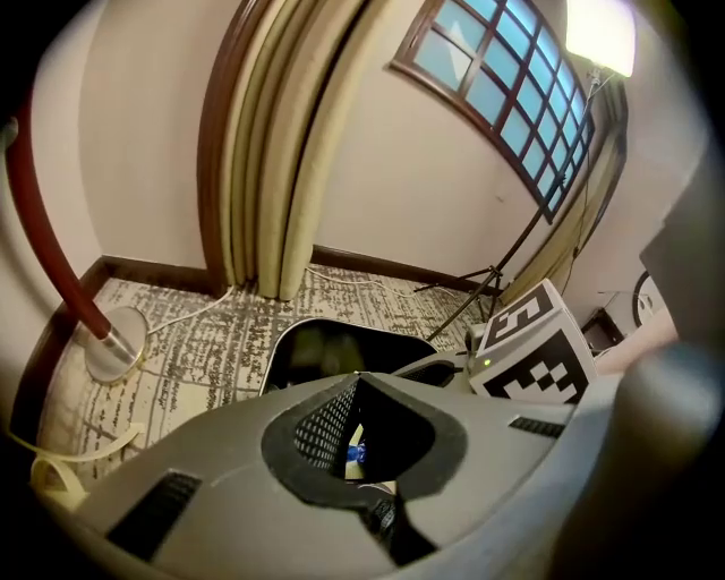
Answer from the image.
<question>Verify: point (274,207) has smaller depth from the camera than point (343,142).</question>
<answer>Yes</answer>
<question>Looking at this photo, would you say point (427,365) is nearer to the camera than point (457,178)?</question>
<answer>Yes</answer>
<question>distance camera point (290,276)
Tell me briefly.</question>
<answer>Point (290,276) sits about 56 cm away.</answer>
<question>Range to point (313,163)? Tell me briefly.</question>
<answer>It's 34 cm away.</answer>
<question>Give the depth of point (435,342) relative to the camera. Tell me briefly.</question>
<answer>73 cm or so.</answer>
